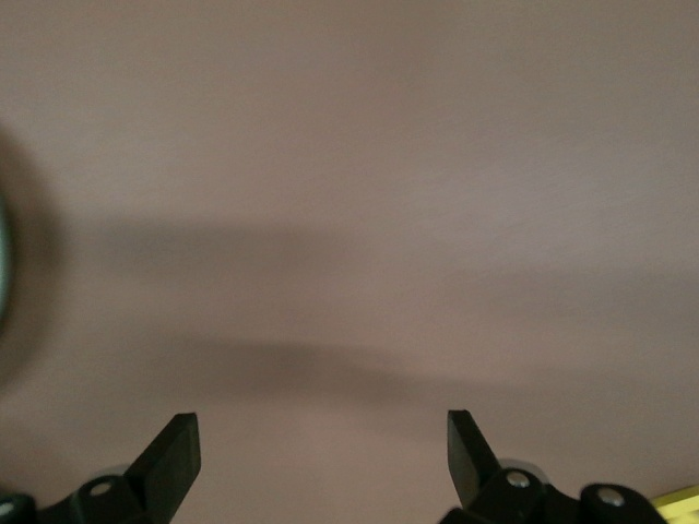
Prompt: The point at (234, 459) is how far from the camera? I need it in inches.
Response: 10.2 in or so.

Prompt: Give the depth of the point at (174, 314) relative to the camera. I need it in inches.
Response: It's 9.9 in away.

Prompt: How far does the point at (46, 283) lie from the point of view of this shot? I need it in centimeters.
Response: I'd estimate 24.9 cm.

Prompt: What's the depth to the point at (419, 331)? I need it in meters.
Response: About 0.251 m.

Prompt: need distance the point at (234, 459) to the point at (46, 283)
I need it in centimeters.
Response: Straight line: 15.4 cm.

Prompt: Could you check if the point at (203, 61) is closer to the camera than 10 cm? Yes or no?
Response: No

